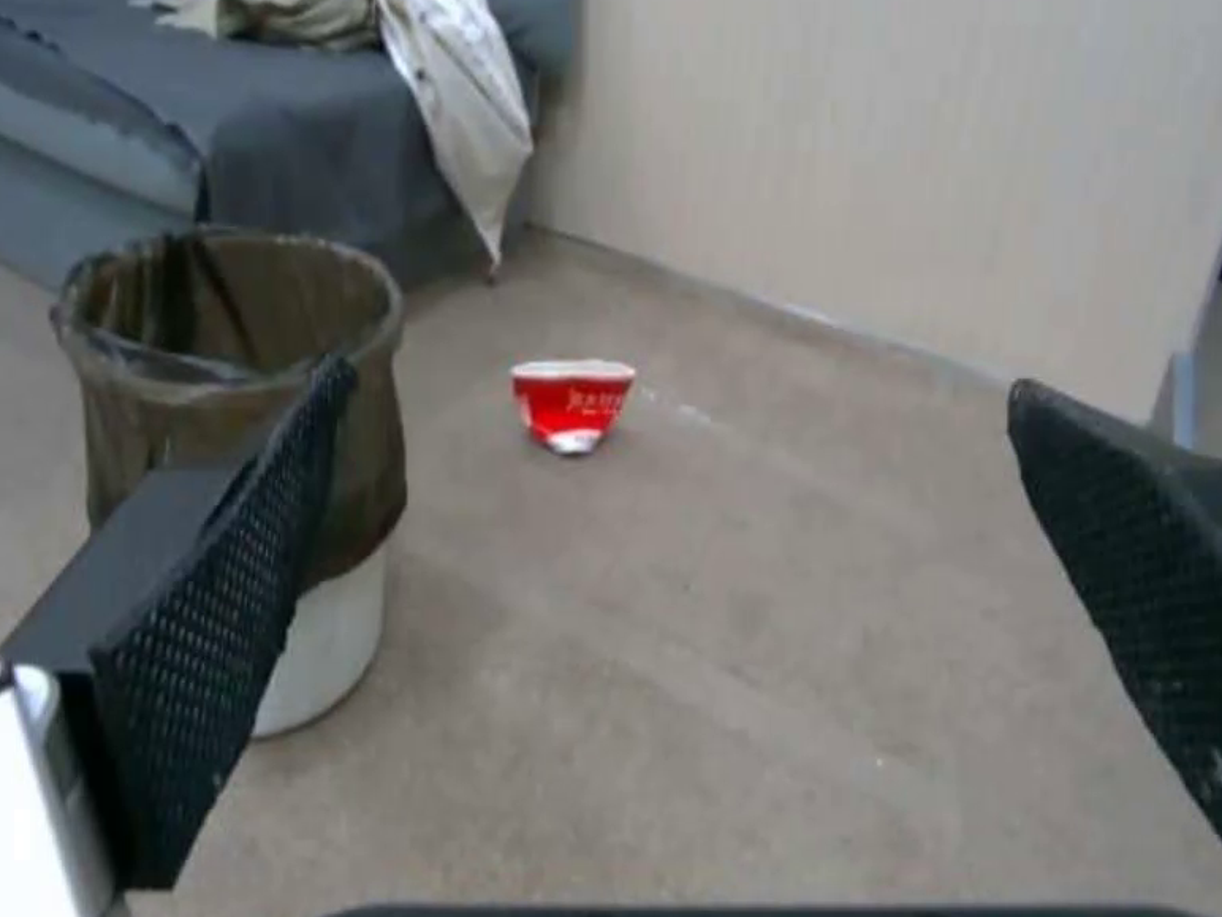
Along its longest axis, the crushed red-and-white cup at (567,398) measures 13.1 cm.
